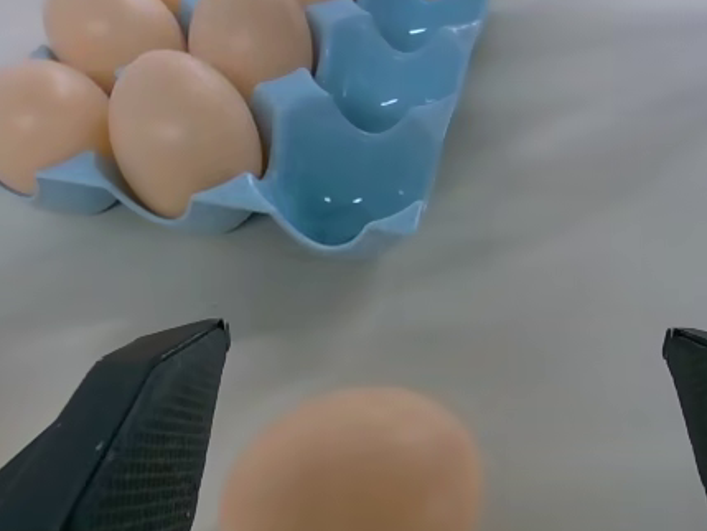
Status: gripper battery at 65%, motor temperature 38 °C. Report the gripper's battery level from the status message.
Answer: 65%
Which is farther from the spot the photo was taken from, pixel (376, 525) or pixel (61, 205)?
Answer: Pixel (61, 205).
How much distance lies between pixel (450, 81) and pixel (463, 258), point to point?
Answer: 6.5cm.
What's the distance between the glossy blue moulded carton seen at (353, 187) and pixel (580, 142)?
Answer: 9.4cm.
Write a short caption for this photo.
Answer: Gripper above an egg near a blue tray
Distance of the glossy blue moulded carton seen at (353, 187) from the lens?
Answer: 19.6cm.
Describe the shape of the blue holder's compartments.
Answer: They are rounded, cup-like hollows with wavy, scalloped rims.
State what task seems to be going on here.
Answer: The gripper seems to be picking up an egg, perhaps to place it in the blue tray.
